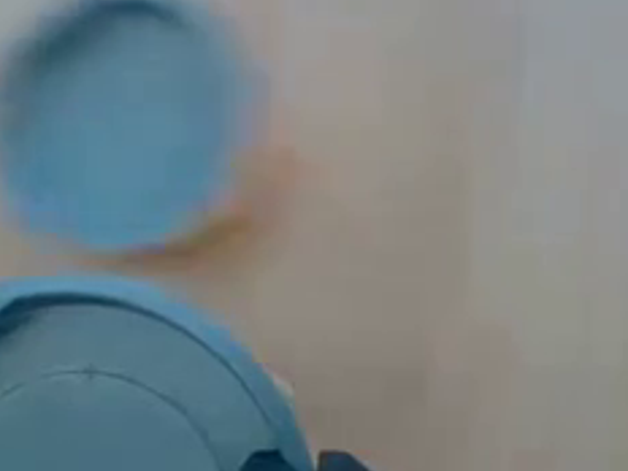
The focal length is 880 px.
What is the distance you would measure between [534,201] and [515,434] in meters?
0.056

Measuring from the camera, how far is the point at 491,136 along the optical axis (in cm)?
22.2

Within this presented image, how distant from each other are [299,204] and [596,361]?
8.1 centimetres

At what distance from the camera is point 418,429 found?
21.3cm

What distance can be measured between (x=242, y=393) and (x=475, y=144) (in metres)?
0.131

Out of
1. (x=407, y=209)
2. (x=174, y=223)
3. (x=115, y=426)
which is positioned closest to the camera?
(x=115, y=426)

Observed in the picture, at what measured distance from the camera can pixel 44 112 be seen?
209mm

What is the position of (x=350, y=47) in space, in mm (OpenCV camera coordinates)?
(8, -47, 231)

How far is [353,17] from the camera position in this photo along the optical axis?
0.232 m

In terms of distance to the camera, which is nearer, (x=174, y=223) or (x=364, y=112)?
(x=174, y=223)

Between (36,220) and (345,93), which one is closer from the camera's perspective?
(36,220)

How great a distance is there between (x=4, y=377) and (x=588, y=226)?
150 mm

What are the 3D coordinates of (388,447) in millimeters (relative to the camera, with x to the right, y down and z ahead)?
(18, 52, 214)

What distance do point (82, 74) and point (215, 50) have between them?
0.033 m

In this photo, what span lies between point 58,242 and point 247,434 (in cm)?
14.5

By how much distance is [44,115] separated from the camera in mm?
209

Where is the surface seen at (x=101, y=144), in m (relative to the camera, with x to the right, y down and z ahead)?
(-0.050, -0.021, 0.206)

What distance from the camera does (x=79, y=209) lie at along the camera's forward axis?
202 millimetres

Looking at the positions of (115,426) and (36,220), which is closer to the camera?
(115,426)

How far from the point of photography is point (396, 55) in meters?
0.229

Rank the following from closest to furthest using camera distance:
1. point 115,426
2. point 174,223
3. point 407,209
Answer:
point 115,426 → point 174,223 → point 407,209

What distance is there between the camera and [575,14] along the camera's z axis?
224 millimetres

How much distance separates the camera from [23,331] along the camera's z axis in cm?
11.0
